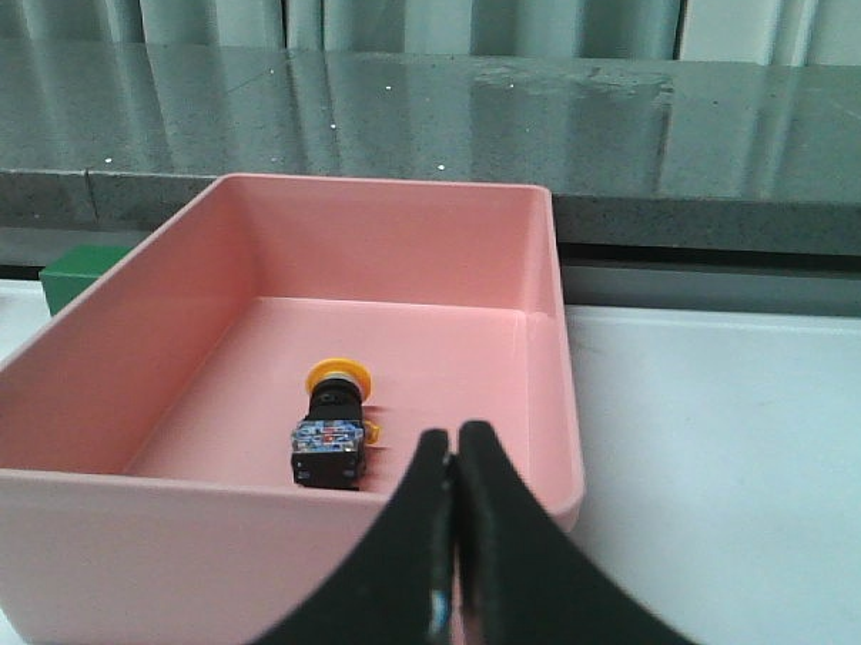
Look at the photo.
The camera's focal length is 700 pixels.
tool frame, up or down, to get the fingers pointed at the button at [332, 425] Go down.
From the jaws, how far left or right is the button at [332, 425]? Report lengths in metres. Around 0.066 m to the left.
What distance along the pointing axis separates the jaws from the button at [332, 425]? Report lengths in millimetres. Something like 223 mm.
